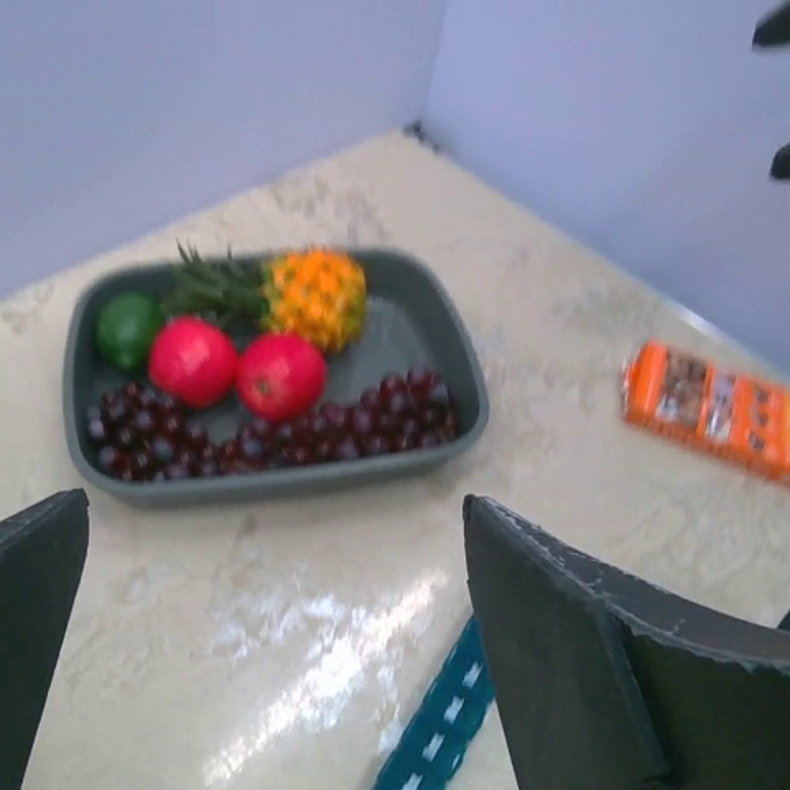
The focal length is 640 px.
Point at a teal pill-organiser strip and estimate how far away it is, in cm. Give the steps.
Location: (427, 756)
Edges: (422, 703), (474, 734)
Apparent span = √((474 − 422)² + (734 − 703)²) = 61 px
True span ≈ 3.9 cm
Depth = focal length × true span ÷ apparent span = 640 × 3.9 ÷ 61 = 40.9 cm
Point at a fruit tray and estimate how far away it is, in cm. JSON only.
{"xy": [413, 325], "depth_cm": 66.3}
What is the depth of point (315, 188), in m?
0.821
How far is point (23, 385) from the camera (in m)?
0.606
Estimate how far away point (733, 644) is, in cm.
6.6
